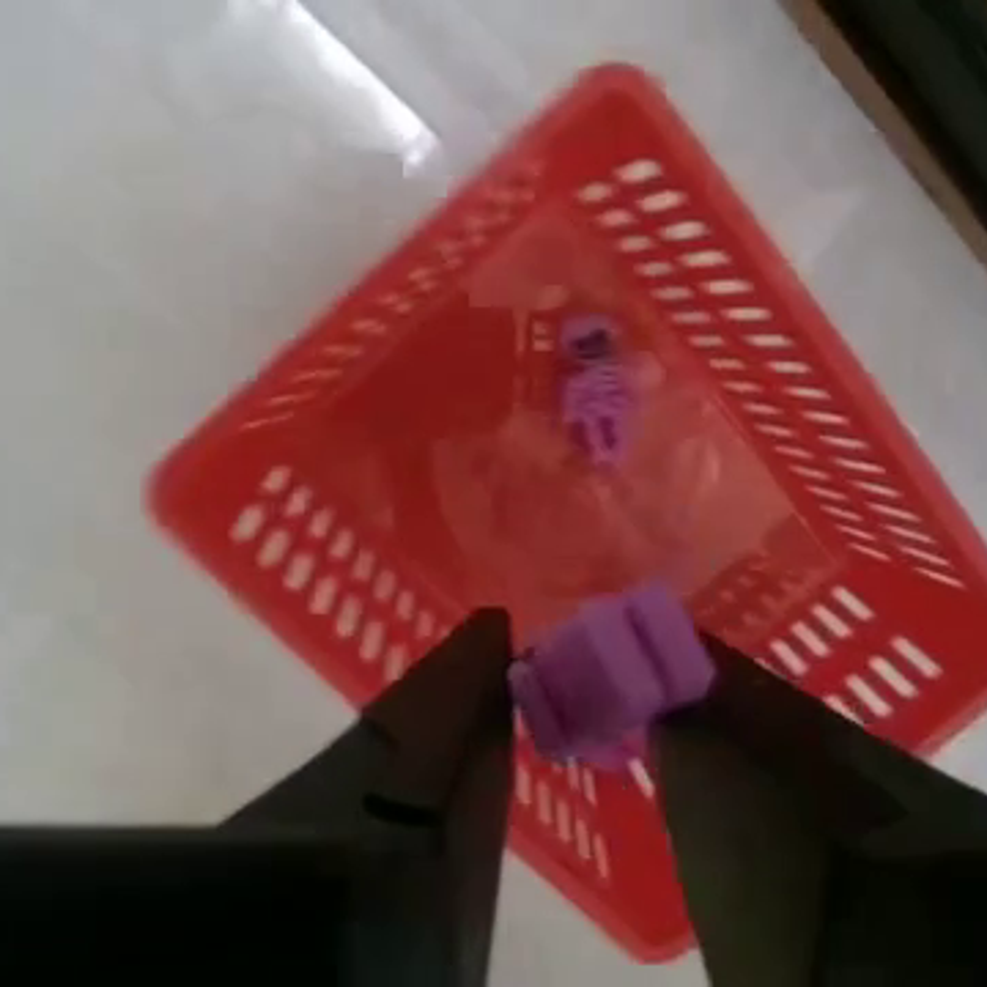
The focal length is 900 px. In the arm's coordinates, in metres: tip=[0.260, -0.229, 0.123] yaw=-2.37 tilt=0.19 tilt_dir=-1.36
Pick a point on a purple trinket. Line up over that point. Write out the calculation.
Purple trinket: pixel (607, 673)
Where the gripper would land: (579, 649)
Offset right in the picture ~ -0.003 m
Offset up in the picture ~ 0.007 m (as if seen from straight overhead; perspective puts the point's pixel below the landing spot)
Picture right, in the arm's axes = (cos(yaw), sin(yaw)) = (cos(-2.37), sin(-2.37)) = (-0.717, -0.697)
Picture up, in the arm's axes = (-sin(yaw), cos(yaw)) = (0.697, -0.717)
Move = offset right * picture right + offset up * picture up = -0.003 * (-0.717, -0.697) + 0.007 * (0.697, -0.717) = (0.007, -0.003) m
New position = tip + move = (0.260, -0.229) + (0.007, -0.003) = (0.267, -0.232) m
Length of the move = sqrt(0.007**2 + (-0.003)**2) = 0.008 m
Already lined up (within 0.02 m)? 0.008 < 0.02, so yes
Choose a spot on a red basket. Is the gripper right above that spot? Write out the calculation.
Red basket: pixel (330, 453)
Where the gripper would land: (579, 649)
Offset right in the picture ~ -0.039 m
Offset up in the picture ~ 0.007 m
Picture right, in the arm's axes = (cos(yaw), sin(yaw)) = (cos(-2.37), sin(-2.37)) = (-0.717, -0.697)
Picture up, in the arm's axes = (-sin(yaw), cos(yaw)) = (0.697, -0.717)
Move = offset right * picture right + offset up * picture up = -0.039 * (-0.717, -0.697) + 0.007 * (0.697, -0.717) = (0.033, 0.022) m
New position = tip + move = (0.260, -0.229) + (0.033, 0.022) = (0.293, -0.207) m
Length of the move = sqrt(0.033**2 + 0.022**2) = 0.040 m
Lined up (within 0.02 m)? 0.040 >= 0.02, so no
